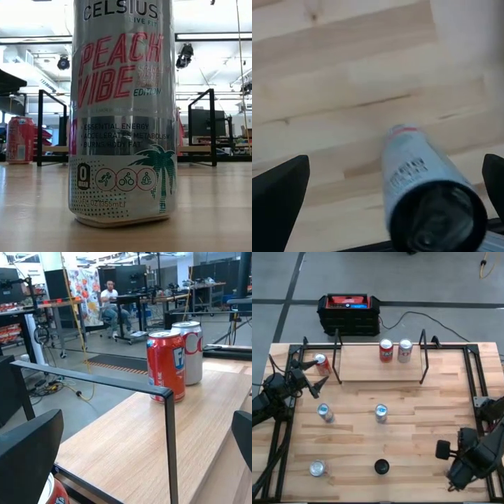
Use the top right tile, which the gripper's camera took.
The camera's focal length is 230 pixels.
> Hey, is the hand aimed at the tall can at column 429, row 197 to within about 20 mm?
No
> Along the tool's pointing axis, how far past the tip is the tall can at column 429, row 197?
Around 0.012 m forward.
